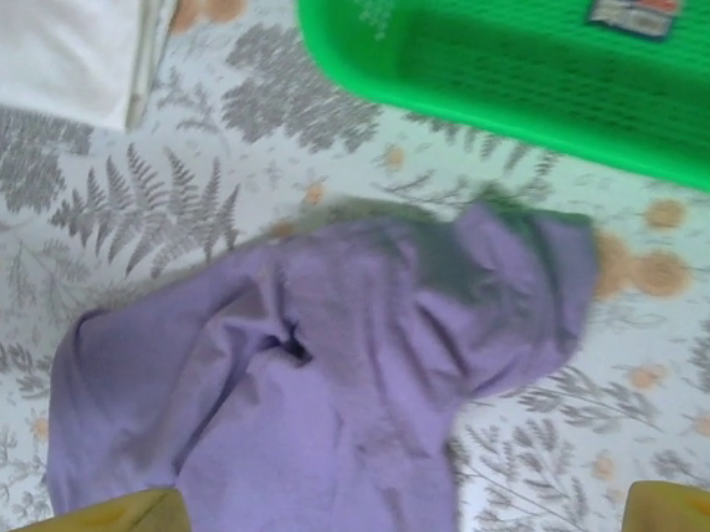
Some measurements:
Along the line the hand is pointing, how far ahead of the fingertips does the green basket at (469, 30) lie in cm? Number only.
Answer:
36.6
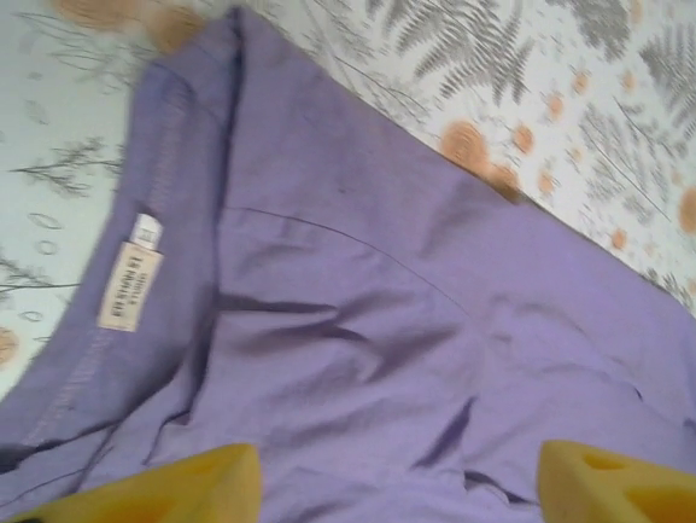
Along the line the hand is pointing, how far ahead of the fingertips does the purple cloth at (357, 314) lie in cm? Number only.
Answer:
17.8
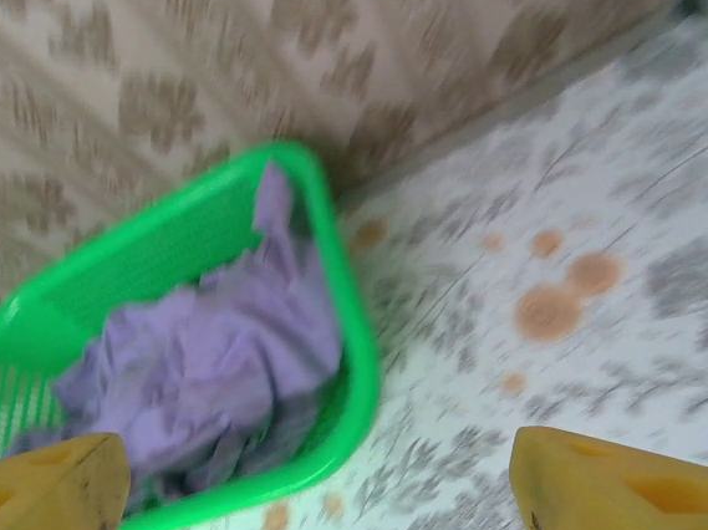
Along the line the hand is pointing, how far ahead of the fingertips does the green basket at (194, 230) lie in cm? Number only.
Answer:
33.7
